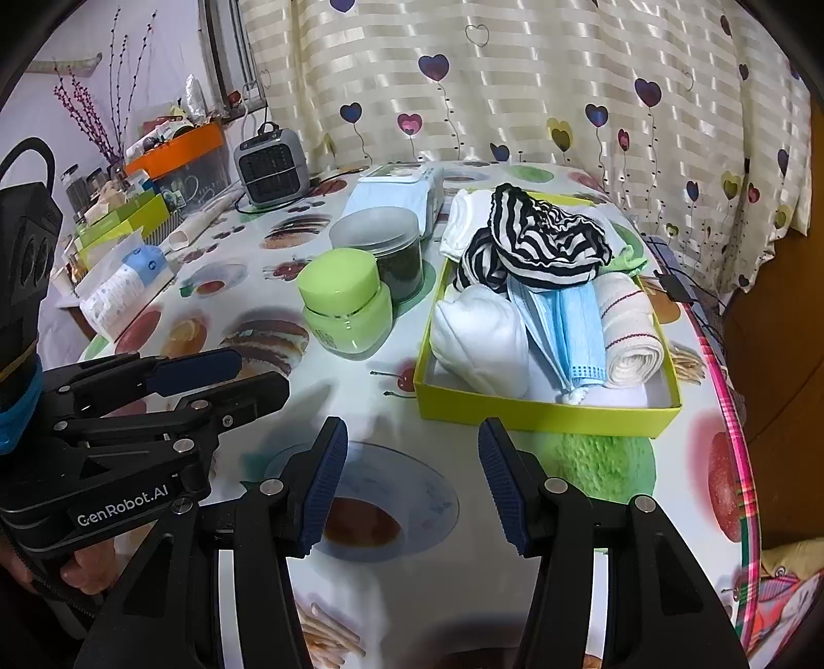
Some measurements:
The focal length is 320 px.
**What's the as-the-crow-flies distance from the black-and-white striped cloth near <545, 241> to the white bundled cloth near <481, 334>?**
Roughly 3.0 in.

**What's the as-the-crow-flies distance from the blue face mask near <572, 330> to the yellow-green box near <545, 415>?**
Roughly 1.9 in.

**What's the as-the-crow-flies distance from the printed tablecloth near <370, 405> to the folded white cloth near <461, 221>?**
Roughly 6.3 in.

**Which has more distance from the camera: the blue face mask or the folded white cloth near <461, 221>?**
The folded white cloth.

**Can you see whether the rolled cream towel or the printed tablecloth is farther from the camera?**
The printed tablecloth.

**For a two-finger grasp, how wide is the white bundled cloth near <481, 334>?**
Roughly 2.1 in.

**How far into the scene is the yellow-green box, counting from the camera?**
Roughly 5.9 in.

